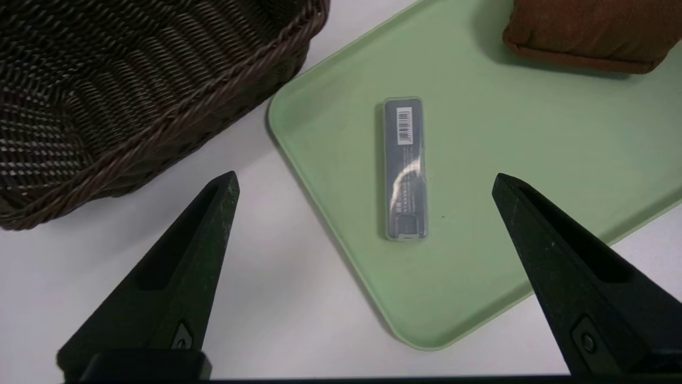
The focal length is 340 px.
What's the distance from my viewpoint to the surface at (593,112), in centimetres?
The surface at (593,112) sits about 29.2cm away.

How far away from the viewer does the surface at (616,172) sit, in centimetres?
The camera is 28.1cm from the surface at (616,172).

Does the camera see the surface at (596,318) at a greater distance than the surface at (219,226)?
no

